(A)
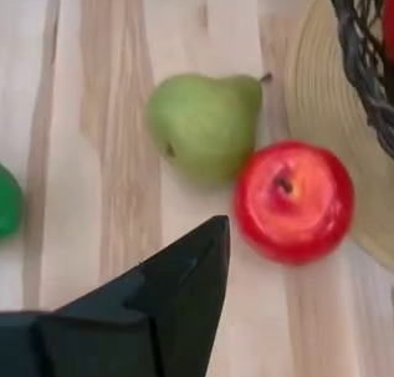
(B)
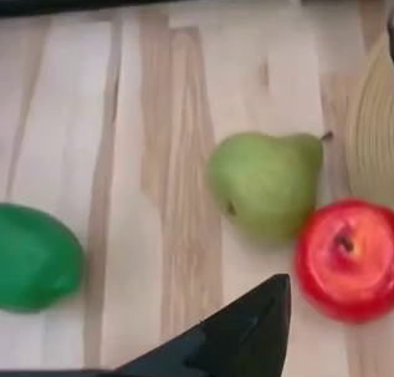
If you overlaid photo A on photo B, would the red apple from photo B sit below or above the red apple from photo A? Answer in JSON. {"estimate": "below"}
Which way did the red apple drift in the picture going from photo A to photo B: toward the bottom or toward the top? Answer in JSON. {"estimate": "toward the bottom"}
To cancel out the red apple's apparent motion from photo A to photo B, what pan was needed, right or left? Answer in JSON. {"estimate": "right"}
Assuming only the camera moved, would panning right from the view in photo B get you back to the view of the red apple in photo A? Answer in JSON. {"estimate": "yes"}
